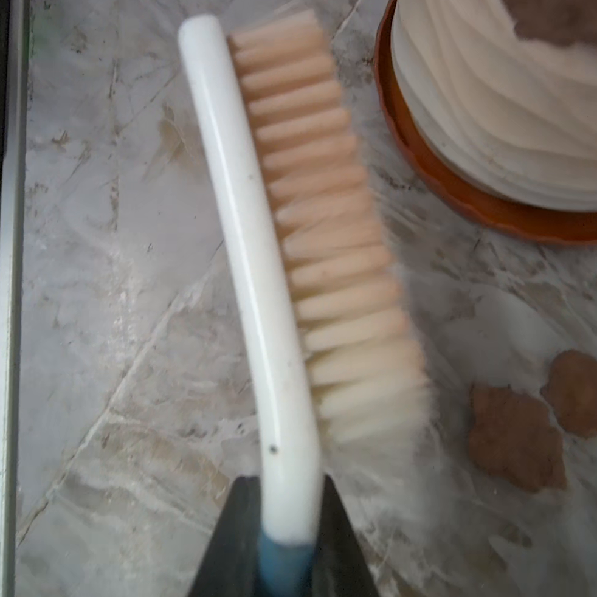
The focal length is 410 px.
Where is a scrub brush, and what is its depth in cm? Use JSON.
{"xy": [279, 143], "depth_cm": 8.1}
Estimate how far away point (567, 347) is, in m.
0.23
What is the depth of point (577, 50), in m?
0.14
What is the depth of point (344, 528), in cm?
7.6
